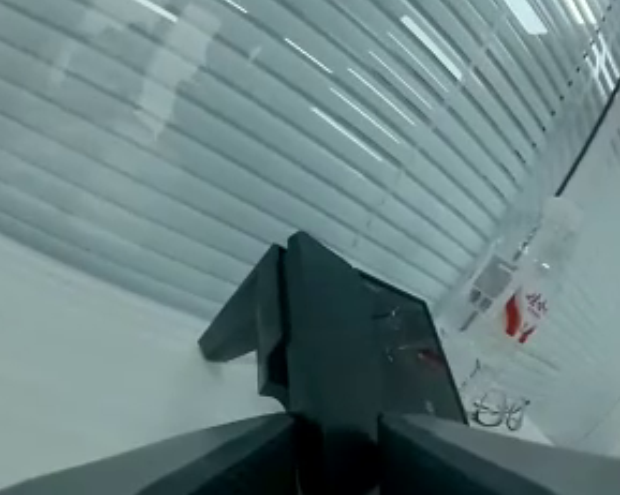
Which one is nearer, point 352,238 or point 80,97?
point 80,97

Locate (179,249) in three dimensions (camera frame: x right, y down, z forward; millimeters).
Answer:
(-105, 1, 252)

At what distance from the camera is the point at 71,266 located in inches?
9.05

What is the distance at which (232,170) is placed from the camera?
0.240m

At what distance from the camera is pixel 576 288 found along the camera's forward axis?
1.447ft

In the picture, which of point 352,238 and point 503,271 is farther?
point 352,238

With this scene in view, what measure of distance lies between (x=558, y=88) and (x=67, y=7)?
46.0 centimetres

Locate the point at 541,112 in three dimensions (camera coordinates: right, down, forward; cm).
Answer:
(25.6, -15.4, 29.9)

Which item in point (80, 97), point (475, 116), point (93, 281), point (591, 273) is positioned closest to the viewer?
point (80, 97)

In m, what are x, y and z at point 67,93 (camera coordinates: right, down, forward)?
(-0.163, -0.105, 0.180)

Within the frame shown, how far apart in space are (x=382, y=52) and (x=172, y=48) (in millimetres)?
156

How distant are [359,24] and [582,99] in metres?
0.311

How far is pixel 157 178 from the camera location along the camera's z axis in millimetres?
225

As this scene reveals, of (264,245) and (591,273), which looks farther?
(591,273)

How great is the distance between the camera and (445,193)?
12.04 inches

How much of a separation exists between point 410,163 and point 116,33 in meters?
0.251

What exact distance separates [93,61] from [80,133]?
0.050m

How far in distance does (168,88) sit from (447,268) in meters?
0.322

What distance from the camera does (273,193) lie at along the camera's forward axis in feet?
0.843

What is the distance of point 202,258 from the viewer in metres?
0.262

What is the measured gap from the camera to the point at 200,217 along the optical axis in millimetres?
247

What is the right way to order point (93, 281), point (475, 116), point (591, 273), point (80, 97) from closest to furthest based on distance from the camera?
point (80, 97) → point (93, 281) → point (475, 116) → point (591, 273)

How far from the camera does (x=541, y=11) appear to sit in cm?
24.9
